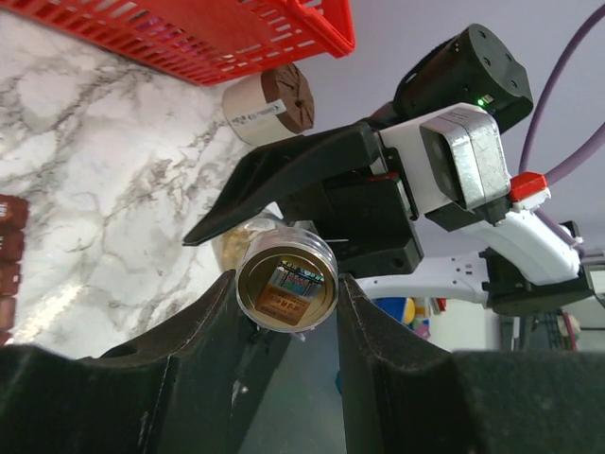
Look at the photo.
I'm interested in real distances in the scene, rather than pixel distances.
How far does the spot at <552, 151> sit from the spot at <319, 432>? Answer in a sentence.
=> The Euclidean distance from the spot at <319, 432> to the spot at <552, 151> measures 65.9 centimeters.
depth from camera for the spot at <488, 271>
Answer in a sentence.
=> From the lens, the spot at <488, 271> is about 49.7 centimeters away.
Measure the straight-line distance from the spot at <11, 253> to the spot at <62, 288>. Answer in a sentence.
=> The vector from the spot at <11, 253> to the spot at <62, 288> has a length of 6.4 centimeters.
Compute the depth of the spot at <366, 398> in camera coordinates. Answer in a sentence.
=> The estimated depth of the spot at <366, 398> from the camera is 6.2 centimeters.
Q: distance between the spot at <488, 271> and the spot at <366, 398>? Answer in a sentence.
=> From the spot at <488, 271> to the spot at <366, 398> it is 49.6 centimeters.
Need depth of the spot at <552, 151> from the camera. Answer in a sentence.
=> The spot at <552, 151> appears at a camera distance of 63.4 centimeters.
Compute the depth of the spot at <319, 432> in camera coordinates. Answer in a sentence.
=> The z-distance from the camera to the spot at <319, 432> is 69.9 centimeters.
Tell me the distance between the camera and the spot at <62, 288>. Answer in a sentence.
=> The range from the camera to the spot at <62, 288> is 36.1 centimeters.
